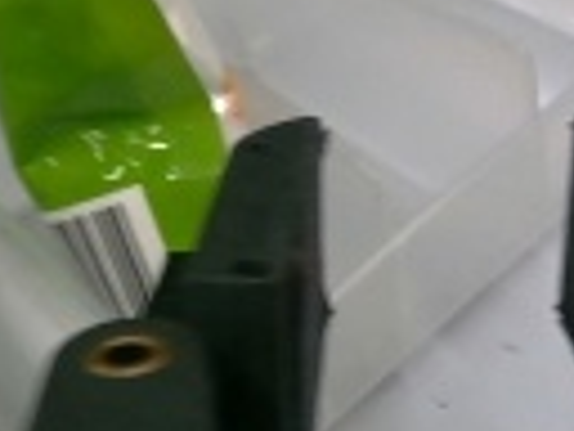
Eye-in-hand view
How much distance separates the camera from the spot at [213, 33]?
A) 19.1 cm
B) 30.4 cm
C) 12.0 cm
B)
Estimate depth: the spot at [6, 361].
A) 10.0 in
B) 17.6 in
A)
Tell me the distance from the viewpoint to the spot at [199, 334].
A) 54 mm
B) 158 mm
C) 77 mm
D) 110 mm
C)
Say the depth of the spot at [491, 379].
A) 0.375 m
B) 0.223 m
B)
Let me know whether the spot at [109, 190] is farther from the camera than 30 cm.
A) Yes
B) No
B)
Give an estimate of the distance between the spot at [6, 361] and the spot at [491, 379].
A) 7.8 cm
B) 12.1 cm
B)
